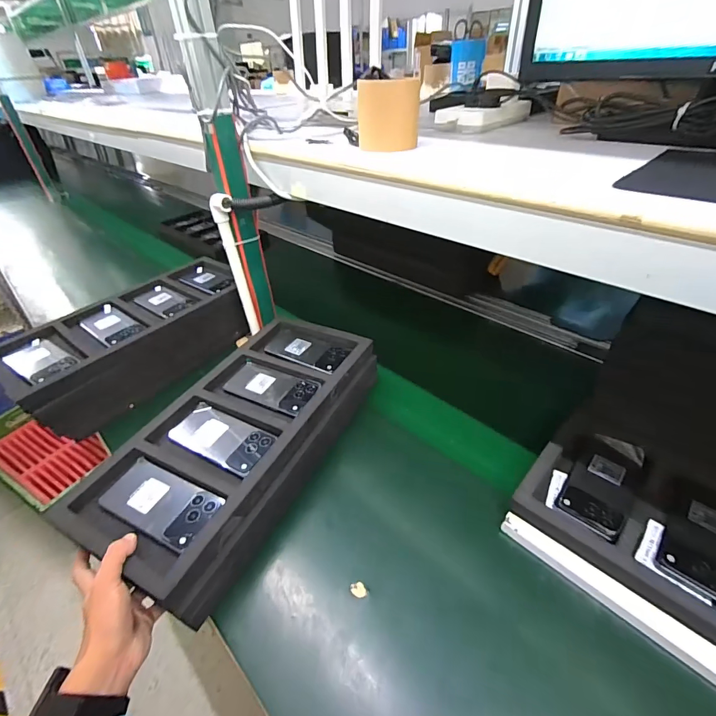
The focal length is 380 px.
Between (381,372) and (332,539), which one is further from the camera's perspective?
(381,372)

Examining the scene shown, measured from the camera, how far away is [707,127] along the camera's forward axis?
0.427 metres

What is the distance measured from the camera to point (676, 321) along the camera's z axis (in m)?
0.557

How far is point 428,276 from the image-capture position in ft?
3.524

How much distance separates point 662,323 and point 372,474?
491 millimetres

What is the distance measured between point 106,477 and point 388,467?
0.386m

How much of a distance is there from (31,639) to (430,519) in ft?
4.298

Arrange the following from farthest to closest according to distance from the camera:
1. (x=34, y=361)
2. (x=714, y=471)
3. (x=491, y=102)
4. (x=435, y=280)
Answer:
(x=435, y=280) → (x=34, y=361) → (x=491, y=102) → (x=714, y=471)

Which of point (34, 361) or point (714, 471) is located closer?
point (714, 471)

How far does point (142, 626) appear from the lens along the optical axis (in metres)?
0.418

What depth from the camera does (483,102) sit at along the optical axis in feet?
2.015

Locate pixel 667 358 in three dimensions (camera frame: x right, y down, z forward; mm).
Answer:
(455, 1, 564)

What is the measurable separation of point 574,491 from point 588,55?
581 millimetres

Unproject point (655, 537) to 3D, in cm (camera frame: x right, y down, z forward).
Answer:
(35.4, 21.4, 45.7)

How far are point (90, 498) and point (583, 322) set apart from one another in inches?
48.69

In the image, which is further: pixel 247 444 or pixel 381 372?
pixel 381 372

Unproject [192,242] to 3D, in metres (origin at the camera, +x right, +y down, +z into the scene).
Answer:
(-0.552, -0.385, 1.279)

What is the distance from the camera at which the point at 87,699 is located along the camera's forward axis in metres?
0.336

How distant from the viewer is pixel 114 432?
69.2cm

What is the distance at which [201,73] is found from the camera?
53.9cm

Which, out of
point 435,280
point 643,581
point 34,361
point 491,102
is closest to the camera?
point 643,581

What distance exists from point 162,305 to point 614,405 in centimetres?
83.8

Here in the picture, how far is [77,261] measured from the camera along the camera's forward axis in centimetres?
200.9
